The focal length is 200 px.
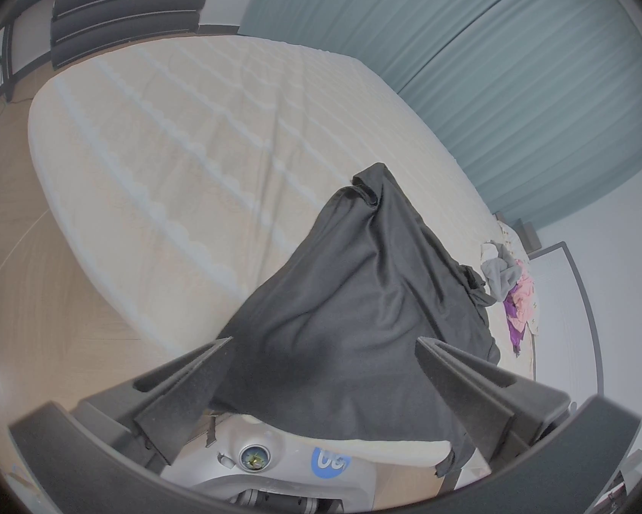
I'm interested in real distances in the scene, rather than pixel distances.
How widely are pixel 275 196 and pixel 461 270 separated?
0.42 meters

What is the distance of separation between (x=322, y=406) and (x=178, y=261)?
7.08 inches

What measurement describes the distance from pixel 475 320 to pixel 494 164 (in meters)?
1.50

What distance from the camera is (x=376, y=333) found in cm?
21.7

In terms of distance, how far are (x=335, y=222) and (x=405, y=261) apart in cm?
12.9

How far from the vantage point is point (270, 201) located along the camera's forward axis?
0.678ft

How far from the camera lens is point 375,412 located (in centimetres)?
17.9

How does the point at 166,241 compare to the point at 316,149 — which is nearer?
the point at 166,241

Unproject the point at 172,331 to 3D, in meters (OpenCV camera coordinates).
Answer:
(-0.118, 0.060, 0.129)

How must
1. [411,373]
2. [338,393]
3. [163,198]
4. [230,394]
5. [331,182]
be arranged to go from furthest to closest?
1. [331,182]
2. [411,373]
3. [338,393]
4. [163,198]
5. [230,394]

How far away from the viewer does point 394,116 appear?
61.6cm

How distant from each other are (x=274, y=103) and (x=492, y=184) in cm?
177.9

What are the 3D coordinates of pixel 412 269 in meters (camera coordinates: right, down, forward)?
(0.143, 0.021, 0.290)

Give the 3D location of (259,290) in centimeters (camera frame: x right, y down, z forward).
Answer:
(-5.4, 3.0, 16.8)

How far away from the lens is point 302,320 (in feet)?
0.57

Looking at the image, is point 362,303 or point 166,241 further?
point 362,303

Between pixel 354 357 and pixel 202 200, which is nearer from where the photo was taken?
pixel 202 200

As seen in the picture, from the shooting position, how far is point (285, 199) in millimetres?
220

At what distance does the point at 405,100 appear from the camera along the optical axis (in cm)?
112.9

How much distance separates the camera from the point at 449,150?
123.0 cm

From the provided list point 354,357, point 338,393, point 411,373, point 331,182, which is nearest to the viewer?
point 338,393

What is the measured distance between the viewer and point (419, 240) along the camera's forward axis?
32.2 cm

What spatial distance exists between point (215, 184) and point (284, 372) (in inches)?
7.44
